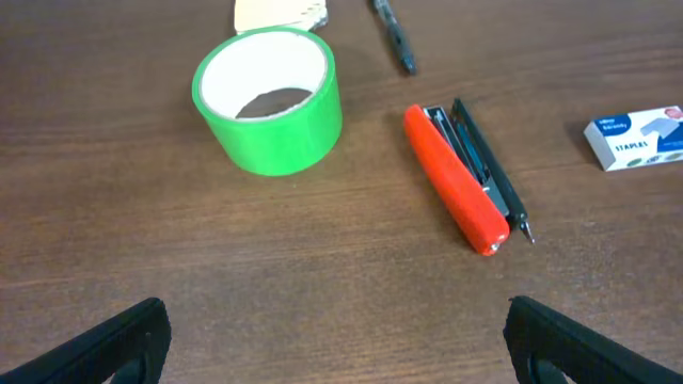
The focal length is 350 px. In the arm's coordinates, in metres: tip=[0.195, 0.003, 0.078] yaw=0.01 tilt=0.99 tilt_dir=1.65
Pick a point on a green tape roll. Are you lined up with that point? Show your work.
Green tape roll: pixel (271, 59)
Going straight down, the gripper lands at: (359, 351)
Error right in the picture ≈ -0.057 m
Error up in the picture ≈ 0.189 m
Picture right, in the arm's axes = (cos(yaw), sin(yaw)) = (cos(0.01), sin(0.01)) = (1.000, 0.010)
Picture up, in the arm's axes = (-sin(yaw), cos(yaw)) = (-0.010, 1.000)
Move = error right × picture right + error up × picture up = -0.057 × (1.000, 0.010) + 0.189 × (-0.010, 1.000) = (-0.059, 0.188) m
Target = tip + move = (0.195, 0.003) + (-0.059, 0.188) = (0.136, 0.191) m
Distance to move = √((-0.059)² + 0.188²) = 0.197 m
Lined up (within 0.02 m)? 0.197 ≥ 0.02, so no
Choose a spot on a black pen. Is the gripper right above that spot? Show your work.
Black pen: pixel (395, 31)
Going straight down, the gripper lands at: (359, 351)
Error right in the picture ≈ 0.034 m
Error up in the picture ≈ 0.241 m
Picture right, in the arm's axes = (cos(yaw), sin(yaw)) = (cos(0.01), sin(0.01)) = (1.000, 0.010)
Picture up, in the arm's axes = (-sin(yaw), cos(yaw)) = (-0.010, 1.000)
Move = error right × picture right + error up × picture up = 0.034 × (1.000, 0.010) + 0.241 × (-0.010, 1.000) = (0.032, 0.241) m
Target = tip + move = (0.195, 0.003) + (0.032, 0.241) = (0.227, 0.244) m
Distance to move = √(0.032² + 0.241²) = 0.243 m
Lined up (within 0.02 m)? 0.243 ≥ 0.02, so no
